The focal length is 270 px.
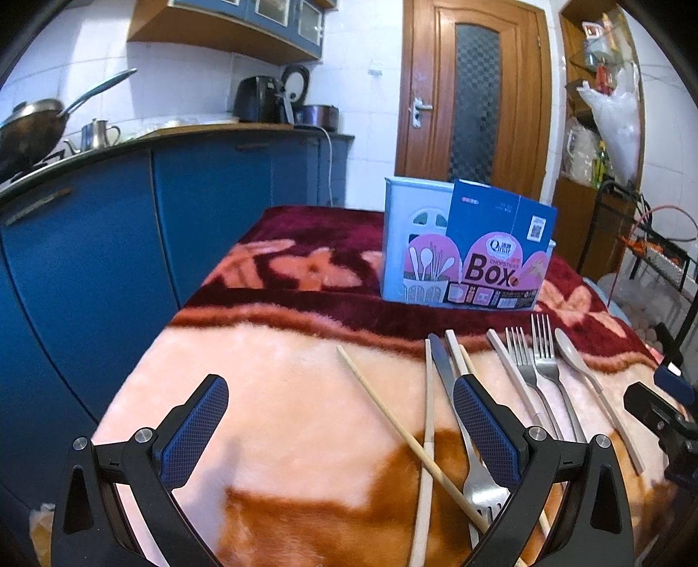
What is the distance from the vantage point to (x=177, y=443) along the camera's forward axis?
0.204 feet

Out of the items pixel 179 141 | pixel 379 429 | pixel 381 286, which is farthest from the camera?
pixel 179 141

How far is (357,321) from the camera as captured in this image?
0.22m

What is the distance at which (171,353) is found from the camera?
176 mm

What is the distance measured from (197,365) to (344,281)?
0.18 m

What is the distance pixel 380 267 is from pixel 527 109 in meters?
1.50

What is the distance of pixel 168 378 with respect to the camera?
0.512ft

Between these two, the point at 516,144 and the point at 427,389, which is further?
the point at 516,144

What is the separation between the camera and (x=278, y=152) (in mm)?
857

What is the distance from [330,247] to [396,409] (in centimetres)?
24.2

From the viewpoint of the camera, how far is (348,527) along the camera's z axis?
3.57 inches

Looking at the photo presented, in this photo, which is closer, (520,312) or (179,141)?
(520,312)

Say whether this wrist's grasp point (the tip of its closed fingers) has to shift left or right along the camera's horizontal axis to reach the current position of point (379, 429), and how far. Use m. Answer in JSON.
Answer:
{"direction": "right", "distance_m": 0.021}

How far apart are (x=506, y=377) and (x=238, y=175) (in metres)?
0.82

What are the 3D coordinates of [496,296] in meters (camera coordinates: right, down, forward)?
(0.151, -0.002, 0.237)

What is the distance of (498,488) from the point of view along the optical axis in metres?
0.10

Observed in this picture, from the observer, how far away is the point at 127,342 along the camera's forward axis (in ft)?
1.56

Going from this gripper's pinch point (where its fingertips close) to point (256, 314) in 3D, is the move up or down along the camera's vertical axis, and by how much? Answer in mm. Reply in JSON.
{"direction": "up", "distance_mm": 21}

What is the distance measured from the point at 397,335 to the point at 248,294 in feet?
0.47

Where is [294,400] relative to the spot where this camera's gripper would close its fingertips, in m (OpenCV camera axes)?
(-0.029, 0.027, 0.023)

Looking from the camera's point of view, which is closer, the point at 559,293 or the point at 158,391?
the point at 158,391

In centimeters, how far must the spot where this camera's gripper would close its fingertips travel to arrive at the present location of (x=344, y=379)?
4.3

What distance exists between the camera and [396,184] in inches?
8.23

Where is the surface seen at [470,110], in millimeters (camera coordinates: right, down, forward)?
(679, -1005, 1059)

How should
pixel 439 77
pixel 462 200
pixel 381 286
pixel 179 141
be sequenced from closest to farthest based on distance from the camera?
pixel 462 200
pixel 381 286
pixel 179 141
pixel 439 77

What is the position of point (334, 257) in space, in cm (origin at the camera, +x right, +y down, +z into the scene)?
(-1.1, -4.9, 32.2)

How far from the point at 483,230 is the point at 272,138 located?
2.767 ft
